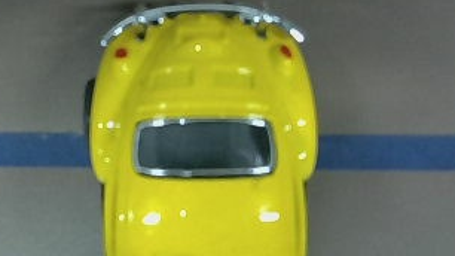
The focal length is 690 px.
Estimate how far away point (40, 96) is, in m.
0.17
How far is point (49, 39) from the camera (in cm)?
16.3
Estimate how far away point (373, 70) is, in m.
0.16
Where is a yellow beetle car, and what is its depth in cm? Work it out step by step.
Pixel: (201, 112)
Endpoints: (104, 225), (305, 225)
Size in the image = 305 - 104 = 201 px
True size ≈ 3.9 cm
Depth = focal length * true size / size in the image = 690 * 3.9 / 201 = 13.4 cm
